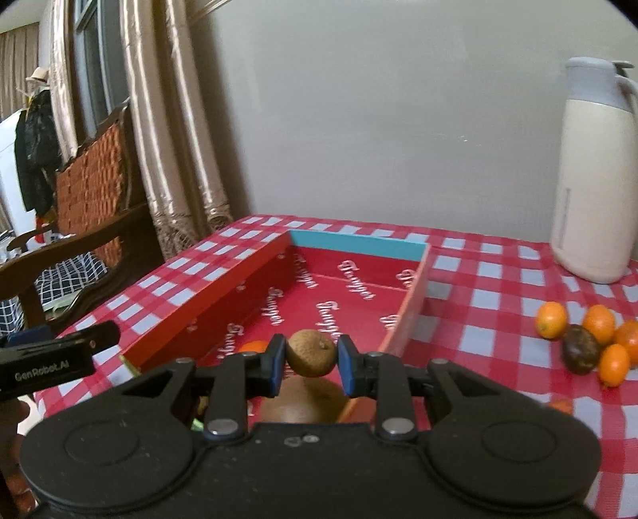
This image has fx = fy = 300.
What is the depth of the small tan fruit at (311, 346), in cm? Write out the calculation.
Real size ≈ 2.1 cm
Endpoints: (311, 329), (311, 377)
Apparent size = 377 − 329 = 48 px
Depth = focal length × real size ÷ apparent size = 300 × 2.1 ÷ 48 = 13.1 cm
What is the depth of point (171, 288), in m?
0.39
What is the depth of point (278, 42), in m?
0.45
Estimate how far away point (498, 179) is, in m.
0.38
